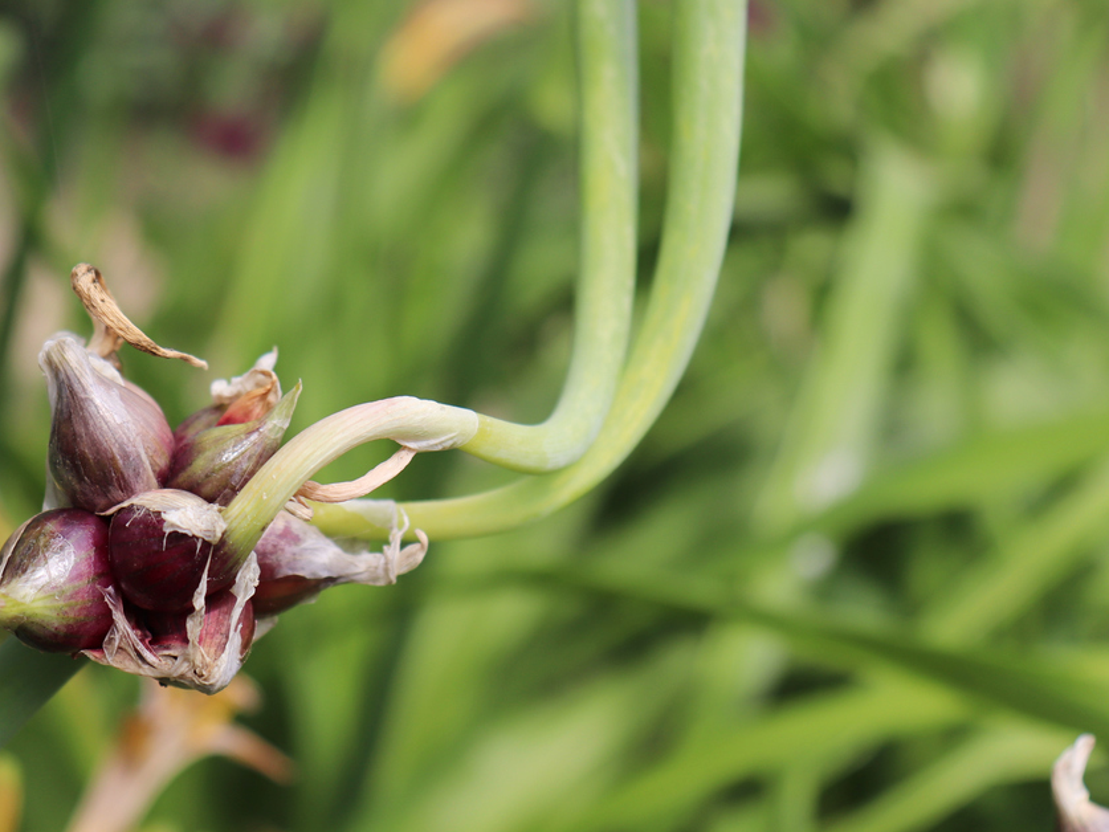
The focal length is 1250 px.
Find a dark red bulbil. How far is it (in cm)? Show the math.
Position in the image: (159, 562)
Edges: (110, 527), (213, 592)
Size in pixels = √((213 - 110)² + (592 - 527)²) = 122 px
Actual size ≈ 1.2 cm
Distance from the camera = focal length × actual size / size in pixels = 1250 × 1.2 / 122 = 12.3 cm
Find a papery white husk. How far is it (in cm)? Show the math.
Position in the image: (335, 555)
Edges: (257, 549), (423, 561)
Size in pixels = √((423 - 257)² + (561 - 549)²) = 166 px
Actual size ≈ 1.7 cm
Distance from the camera = focal length × actual size / size in pixels = 1250 × 1.7 / 166 = 12.8 cm
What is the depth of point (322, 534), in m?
0.129
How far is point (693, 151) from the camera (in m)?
0.159
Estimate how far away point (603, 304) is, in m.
0.152
